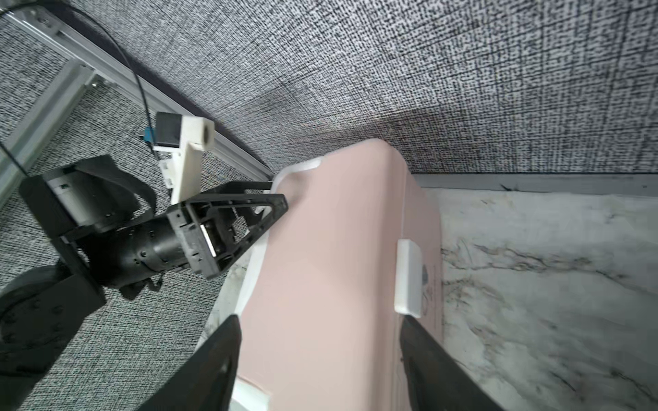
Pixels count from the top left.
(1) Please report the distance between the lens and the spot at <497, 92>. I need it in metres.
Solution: About 0.20 metres.
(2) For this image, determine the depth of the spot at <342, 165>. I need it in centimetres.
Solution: About 21 centimetres.
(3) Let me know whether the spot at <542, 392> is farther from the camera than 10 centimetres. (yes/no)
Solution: Yes.
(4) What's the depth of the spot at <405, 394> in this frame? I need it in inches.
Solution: About 6 inches.
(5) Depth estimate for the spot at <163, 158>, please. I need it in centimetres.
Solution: About 23 centimetres.
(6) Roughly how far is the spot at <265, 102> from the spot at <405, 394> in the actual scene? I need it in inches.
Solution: About 15 inches.
